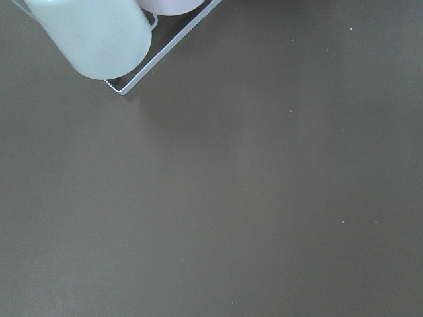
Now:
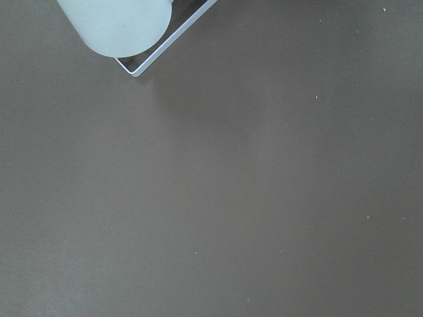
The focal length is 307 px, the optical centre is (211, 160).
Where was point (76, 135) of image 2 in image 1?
[67, 150]
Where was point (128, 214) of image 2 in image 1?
[117, 224]
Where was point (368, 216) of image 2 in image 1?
[343, 221]
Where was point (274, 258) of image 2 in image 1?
[256, 263]
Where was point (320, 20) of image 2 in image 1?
[292, 40]
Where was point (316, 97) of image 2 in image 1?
[291, 110]
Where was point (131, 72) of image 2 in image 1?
[118, 91]
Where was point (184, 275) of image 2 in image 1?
[171, 281]
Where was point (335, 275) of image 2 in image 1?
[314, 277]
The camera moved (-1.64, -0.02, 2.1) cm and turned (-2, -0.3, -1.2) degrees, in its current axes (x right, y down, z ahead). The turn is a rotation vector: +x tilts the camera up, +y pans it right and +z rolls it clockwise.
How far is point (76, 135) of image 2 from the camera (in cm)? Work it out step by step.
Match in image 1: (67, 150)
Lens distortion: small
With the camera's turn undone = (67, 150) rotated by (2, 0.3, 1.2) degrees = (69, 136)
Disparity in x = 69 - 76 = -7 px, too small to triangulate
Depth ~ 32.1 cm
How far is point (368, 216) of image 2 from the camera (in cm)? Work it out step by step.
Match in image 1: (343, 221)
Lens distortion: small
With the camera's turn undone = (343, 221) rotated by (2, 0.3, 1.2) degrees = (343, 213)
Disparity in x = 343 - 368 = -25 px
Pixels from centre = 343 - 211 = 132 px
Depth = (focal length * move right - pixels from centre * move ahead) / disparity = (307 * (-1.64) - 132 * 2.1) / (-25) = (-503.48 - 277.2) / (-25) = -780.68 / (-25) = 31.2 cm
